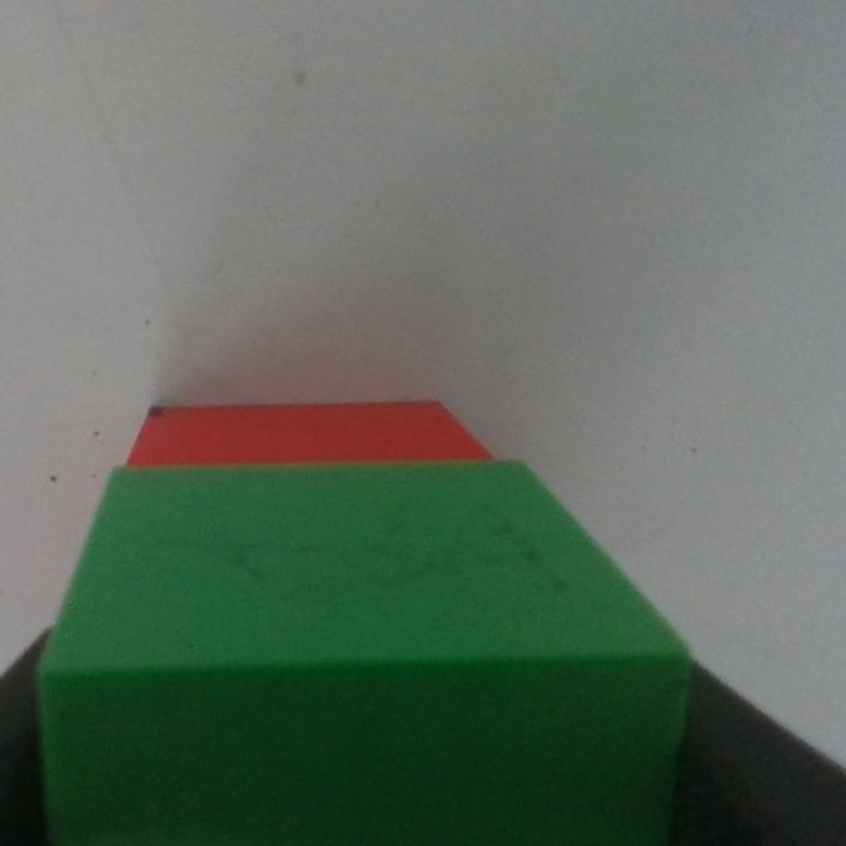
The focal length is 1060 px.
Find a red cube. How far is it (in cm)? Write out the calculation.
Pixel: (309, 435)
Endpoints: (136, 437), (468, 430)
Size in pixels = √((468 - 136)² + (437 - 430)²) = 332 px
Actual size ≈ 5.4 cm
Depth = focal length · actual size / size in pixels = 1060 · 5.4 / 332 = 17.2 cm
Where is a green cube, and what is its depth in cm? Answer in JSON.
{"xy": [363, 633], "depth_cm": 9.1}
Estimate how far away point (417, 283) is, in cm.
17.7
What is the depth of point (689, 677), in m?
0.097
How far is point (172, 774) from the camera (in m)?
0.086
